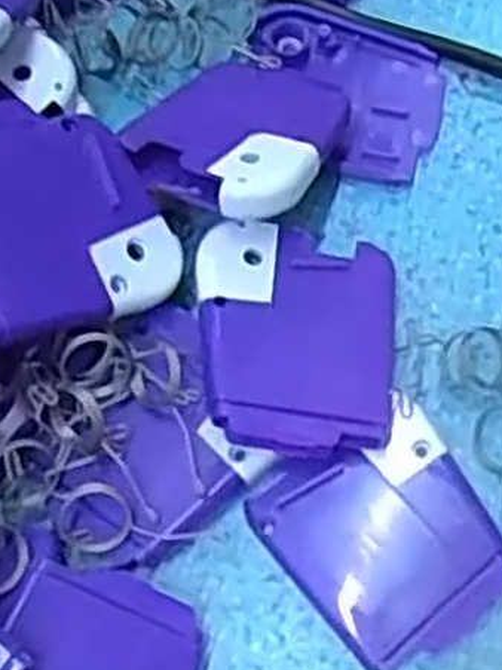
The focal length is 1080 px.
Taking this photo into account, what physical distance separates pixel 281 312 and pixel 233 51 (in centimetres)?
9.2

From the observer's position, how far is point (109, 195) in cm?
27.9

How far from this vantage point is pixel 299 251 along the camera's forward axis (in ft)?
0.938

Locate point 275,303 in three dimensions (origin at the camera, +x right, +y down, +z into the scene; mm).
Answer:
(6, -8, 280)

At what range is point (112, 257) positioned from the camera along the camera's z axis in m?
0.275

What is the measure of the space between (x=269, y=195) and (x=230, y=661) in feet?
0.378

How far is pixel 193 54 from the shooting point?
32.5cm

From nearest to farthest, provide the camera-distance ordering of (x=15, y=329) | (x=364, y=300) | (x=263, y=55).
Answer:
(x=15, y=329)
(x=364, y=300)
(x=263, y=55)

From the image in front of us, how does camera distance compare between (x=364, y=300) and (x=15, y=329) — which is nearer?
(x=15, y=329)

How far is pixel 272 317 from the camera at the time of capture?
0.913ft

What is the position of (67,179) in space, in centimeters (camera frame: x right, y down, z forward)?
(-4.6, -3.9, 27.6)

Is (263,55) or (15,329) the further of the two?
(263,55)

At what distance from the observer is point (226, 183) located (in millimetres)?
271

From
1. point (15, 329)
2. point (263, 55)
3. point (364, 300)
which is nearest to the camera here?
point (15, 329)

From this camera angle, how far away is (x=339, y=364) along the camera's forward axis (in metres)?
0.275

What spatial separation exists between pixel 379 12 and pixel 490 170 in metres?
0.066

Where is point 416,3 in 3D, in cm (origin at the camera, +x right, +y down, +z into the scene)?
(5.2, -10.5, 33.4)

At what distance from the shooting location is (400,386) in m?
0.288

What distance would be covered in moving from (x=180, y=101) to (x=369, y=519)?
12.6 centimetres

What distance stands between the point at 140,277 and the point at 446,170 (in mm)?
98

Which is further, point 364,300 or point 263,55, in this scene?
point 263,55

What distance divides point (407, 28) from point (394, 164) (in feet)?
0.151

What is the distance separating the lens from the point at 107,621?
25.9cm
